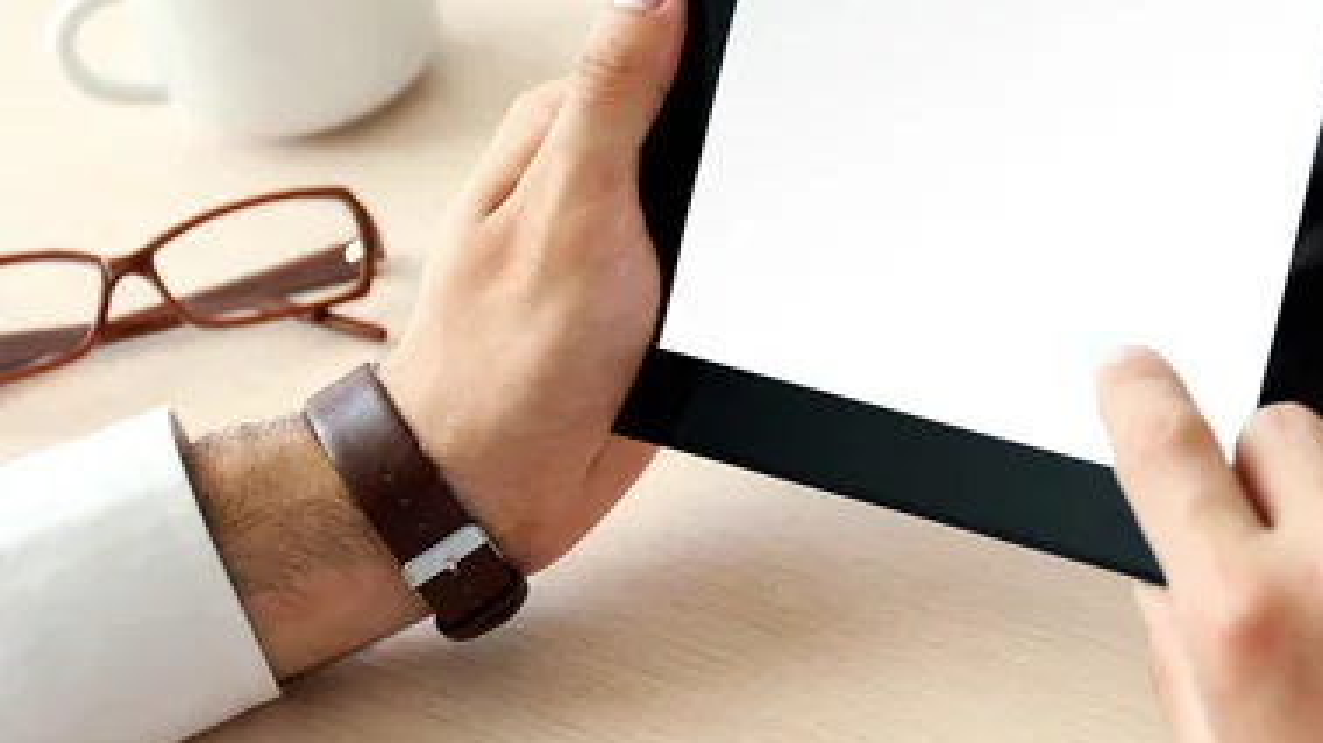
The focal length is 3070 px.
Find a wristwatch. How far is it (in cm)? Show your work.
Position in the image: (413, 507)
Opposite edges: (329, 388), (497, 626)
Span in pixels = sqrt((497 - 329)^2 + (626 - 388)^2) = 291 px
True span ≈ 6.6 cm
Depth = focal length * true span / span in pixels = 3070 * 6.6 / 291 = 69.6 cm
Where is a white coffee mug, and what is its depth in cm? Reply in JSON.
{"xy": [270, 12], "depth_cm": 82.0}
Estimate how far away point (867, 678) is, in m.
0.69
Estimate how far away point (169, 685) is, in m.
0.68
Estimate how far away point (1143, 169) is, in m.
0.66
